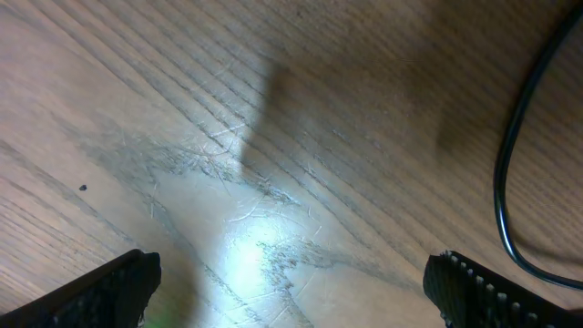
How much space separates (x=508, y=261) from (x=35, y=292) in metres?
0.275

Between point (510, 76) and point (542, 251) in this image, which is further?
point (542, 251)

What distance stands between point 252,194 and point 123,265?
0.072 m

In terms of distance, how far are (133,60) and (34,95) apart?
0.057 m

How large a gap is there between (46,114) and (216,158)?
3.50 inches

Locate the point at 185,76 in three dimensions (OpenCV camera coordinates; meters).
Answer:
(-0.048, -0.040, 0.132)

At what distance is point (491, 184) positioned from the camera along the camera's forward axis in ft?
0.431

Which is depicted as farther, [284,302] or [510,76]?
[284,302]

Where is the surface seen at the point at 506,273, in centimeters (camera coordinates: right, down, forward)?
(10.5, 5.4, 14.5)

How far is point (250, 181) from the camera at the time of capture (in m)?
0.144

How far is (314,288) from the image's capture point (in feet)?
0.525

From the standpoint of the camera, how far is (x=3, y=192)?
164 millimetres

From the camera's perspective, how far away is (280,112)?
132 millimetres

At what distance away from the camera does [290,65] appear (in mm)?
125

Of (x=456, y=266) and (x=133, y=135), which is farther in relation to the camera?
(x=133, y=135)

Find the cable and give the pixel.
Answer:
(503, 183)

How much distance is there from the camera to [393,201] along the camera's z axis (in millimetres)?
139

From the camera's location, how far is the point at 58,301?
61 mm
